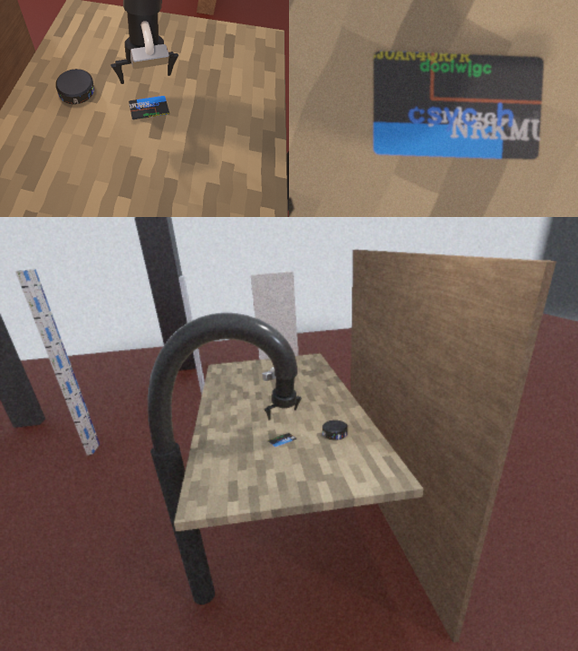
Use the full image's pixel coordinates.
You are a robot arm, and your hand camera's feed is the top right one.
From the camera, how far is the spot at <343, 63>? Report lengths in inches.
8.0 inches
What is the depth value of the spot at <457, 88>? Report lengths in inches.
7.8 inches
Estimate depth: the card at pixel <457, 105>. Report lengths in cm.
20.1 centimeters
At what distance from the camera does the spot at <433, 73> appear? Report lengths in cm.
19.9 centimeters
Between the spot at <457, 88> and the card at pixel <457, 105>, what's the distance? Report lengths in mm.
9 millimeters
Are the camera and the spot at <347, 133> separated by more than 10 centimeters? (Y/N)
Y
